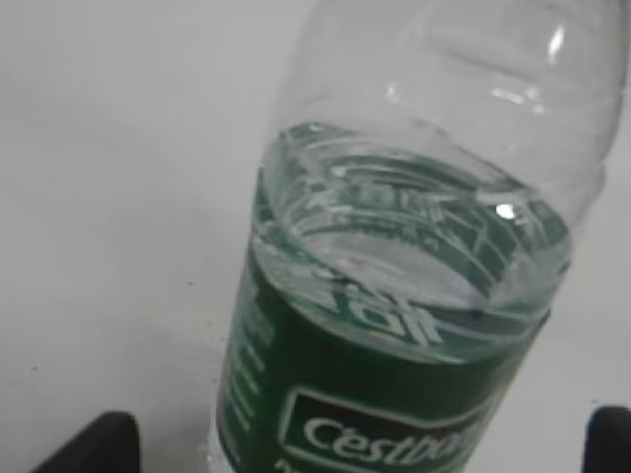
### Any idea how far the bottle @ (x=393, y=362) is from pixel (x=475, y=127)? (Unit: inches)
Roughly 10.7 in.

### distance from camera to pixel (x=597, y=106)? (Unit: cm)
Roughly 43.8 cm.

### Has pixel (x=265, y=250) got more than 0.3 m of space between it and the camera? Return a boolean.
False

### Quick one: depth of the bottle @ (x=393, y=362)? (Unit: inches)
Roughly 5.2 in.

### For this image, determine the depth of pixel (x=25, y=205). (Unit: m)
Roughly 0.272 m.

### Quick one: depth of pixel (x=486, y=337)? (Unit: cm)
Roughly 13.6 cm.

